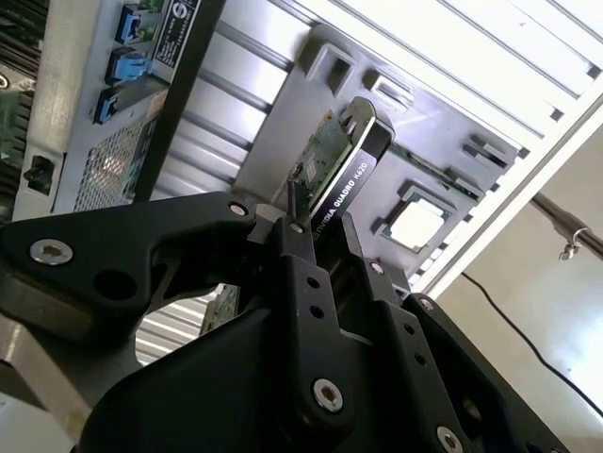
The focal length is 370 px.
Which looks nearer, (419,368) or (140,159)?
(419,368)

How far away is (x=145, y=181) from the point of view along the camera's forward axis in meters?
0.34

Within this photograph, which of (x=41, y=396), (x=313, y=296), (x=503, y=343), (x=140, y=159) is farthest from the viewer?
(x=503, y=343)

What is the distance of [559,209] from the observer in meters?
0.53

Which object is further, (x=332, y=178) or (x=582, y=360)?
(x=582, y=360)

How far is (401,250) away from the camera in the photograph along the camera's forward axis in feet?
1.29

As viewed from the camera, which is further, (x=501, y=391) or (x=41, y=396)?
(x=501, y=391)

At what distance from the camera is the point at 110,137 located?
21.8 cm

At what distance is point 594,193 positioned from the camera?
1.30m

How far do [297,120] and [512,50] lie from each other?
185 millimetres

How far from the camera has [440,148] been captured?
336mm

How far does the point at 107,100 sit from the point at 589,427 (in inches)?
111.16

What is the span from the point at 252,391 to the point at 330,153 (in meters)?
0.10

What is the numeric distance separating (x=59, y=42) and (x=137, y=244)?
0.394 ft

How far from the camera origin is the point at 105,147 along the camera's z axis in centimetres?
21.7

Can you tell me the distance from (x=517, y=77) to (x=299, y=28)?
189mm

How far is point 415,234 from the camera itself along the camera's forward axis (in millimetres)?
366

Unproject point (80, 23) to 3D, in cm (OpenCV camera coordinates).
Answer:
(-8.5, -7.8, 14.3)

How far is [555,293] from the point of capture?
1585 millimetres

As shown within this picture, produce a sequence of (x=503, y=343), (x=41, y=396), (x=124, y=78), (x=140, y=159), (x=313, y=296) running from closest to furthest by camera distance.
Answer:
(x=41, y=396)
(x=313, y=296)
(x=124, y=78)
(x=140, y=159)
(x=503, y=343)

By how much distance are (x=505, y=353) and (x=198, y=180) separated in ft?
6.16

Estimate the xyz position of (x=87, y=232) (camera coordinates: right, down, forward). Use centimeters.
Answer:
(-4.2, 0.1, 7.3)

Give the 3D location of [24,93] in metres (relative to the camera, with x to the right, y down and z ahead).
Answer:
(-0.223, -0.106, 0.297)
